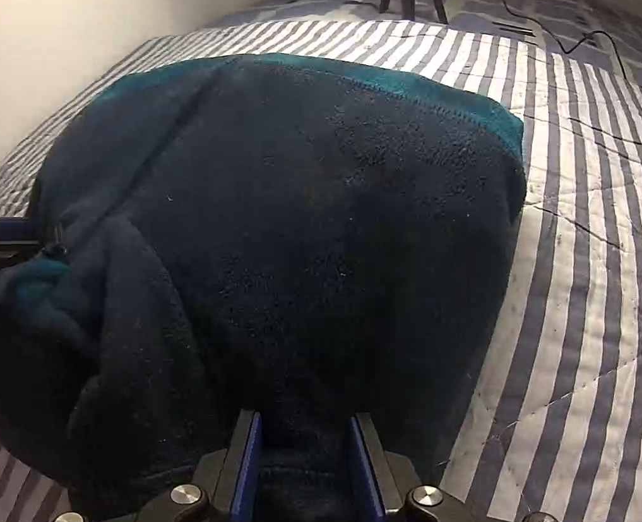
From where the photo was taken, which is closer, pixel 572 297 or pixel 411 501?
pixel 411 501

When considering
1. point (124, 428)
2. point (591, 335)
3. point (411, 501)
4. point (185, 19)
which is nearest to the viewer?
point (411, 501)

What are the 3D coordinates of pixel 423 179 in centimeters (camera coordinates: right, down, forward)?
(3.7, -3.0, 13.3)

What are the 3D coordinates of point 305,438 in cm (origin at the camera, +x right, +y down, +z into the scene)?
(-0.5, 5.7, 11.7)

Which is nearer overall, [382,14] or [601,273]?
[601,273]

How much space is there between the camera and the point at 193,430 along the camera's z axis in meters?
0.117

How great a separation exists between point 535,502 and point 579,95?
385mm

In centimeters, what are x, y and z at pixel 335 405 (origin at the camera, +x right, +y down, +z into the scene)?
(0.5, 4.7, 12.0)

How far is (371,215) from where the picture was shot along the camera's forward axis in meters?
0.131

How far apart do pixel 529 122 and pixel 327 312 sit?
0.268 metres

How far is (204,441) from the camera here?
0.117m

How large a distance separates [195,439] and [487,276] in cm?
11.6

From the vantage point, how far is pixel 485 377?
0.509 ft

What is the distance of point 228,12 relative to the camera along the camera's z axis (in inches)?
29.34

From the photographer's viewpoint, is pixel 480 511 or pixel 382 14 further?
pixel 382 14

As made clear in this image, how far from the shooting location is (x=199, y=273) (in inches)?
5.11

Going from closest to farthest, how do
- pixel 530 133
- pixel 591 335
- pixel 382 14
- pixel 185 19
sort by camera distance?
pixel 591 335 < pixel 530 133 < pixel 382 14 < pixel 185 19

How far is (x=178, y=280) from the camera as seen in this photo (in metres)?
0.128

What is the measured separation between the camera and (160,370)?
11.5 cm

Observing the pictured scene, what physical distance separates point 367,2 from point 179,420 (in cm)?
69.5

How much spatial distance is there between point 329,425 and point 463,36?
1.580 ft

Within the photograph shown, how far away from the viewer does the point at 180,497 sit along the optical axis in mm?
65
